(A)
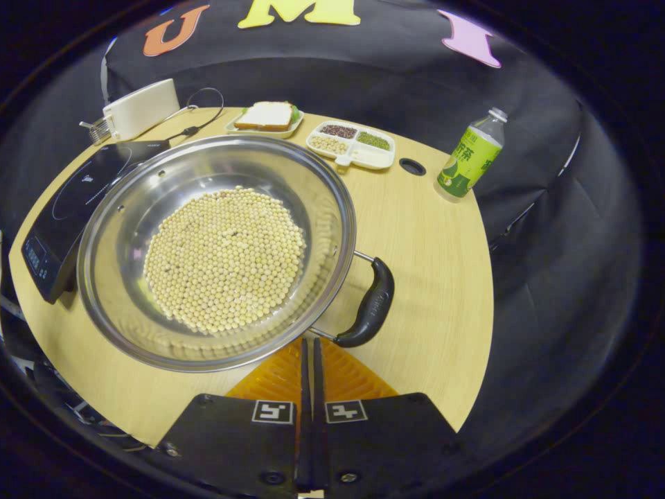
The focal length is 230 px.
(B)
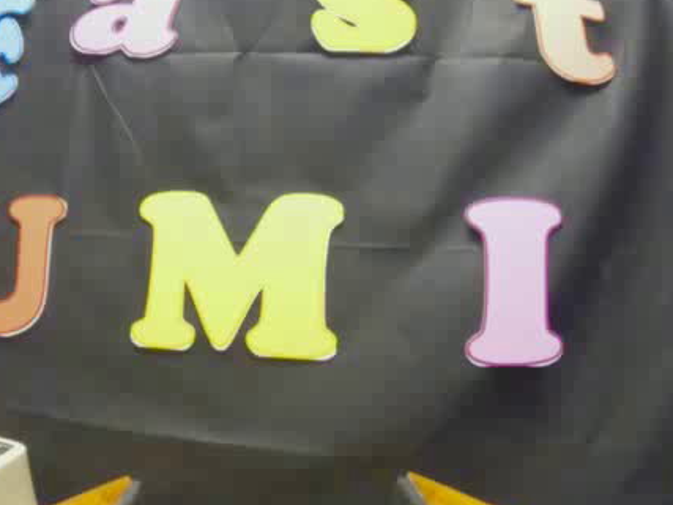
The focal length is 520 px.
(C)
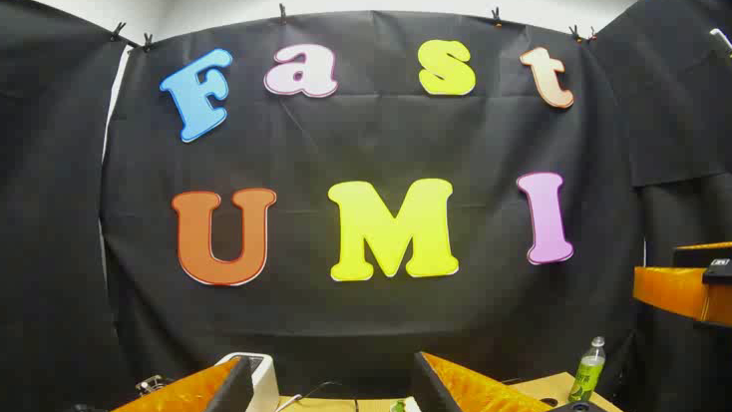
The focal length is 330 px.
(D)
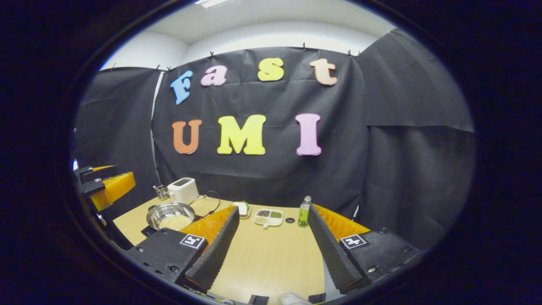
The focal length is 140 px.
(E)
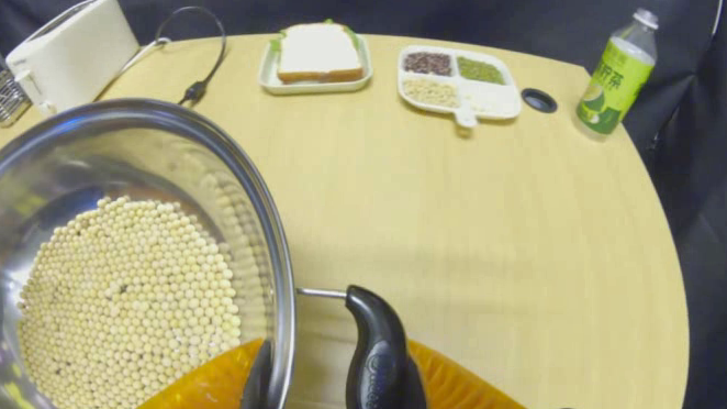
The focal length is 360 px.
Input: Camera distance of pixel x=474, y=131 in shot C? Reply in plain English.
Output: Roughly 86.7cm.
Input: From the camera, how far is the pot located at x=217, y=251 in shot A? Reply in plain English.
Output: Close to 20.5cm.
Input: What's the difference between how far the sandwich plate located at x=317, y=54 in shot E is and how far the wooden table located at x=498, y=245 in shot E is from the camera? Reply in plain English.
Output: About 12.8cm further away.
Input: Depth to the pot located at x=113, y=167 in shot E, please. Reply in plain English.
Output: 19.7cm, roughly.
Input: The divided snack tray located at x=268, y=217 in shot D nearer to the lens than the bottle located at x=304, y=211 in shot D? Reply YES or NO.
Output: NO.
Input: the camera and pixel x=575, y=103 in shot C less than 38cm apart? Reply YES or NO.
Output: NO.
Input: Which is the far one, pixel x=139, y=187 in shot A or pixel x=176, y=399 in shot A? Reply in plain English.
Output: I'd go with pixel x=139, y=187 in shot A.
